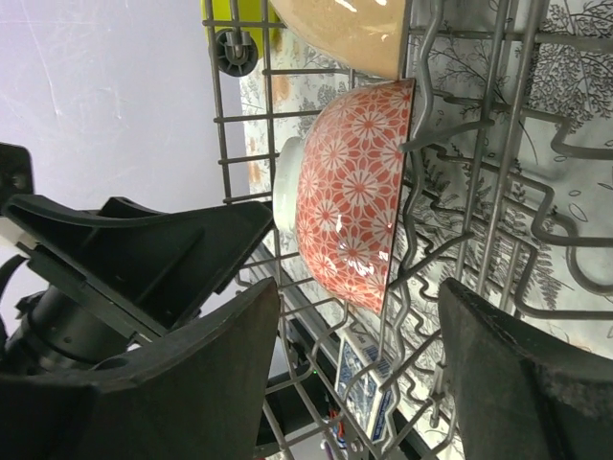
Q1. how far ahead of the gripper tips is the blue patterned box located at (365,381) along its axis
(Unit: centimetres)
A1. roughly 4.6 centimetres

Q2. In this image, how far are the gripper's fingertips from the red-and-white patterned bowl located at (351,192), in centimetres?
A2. roughly 3.5 centimetres

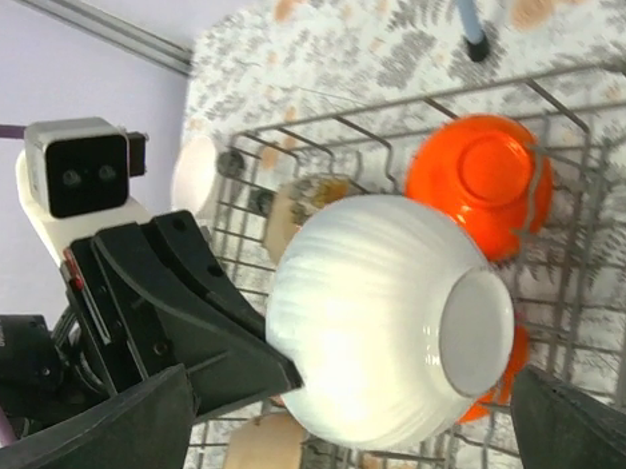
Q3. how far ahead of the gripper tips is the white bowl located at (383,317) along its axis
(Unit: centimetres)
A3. roughly 5.3 centimetres

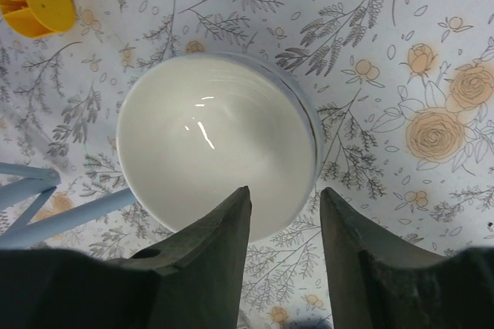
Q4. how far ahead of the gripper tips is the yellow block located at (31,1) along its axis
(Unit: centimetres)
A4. roughly 16.3 centimetres

